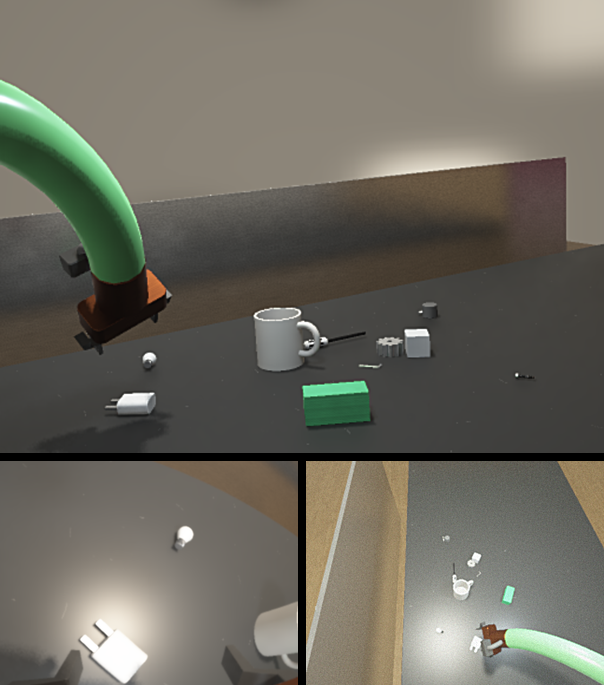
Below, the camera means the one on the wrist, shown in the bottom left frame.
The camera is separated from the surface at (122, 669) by 17.0cm.
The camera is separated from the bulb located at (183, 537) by 25.9cm.
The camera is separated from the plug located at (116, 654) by 17.4cm.
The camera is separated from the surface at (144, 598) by 22.6cm.
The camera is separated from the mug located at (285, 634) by 21.5cm.
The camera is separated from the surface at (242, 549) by 32.6cm.
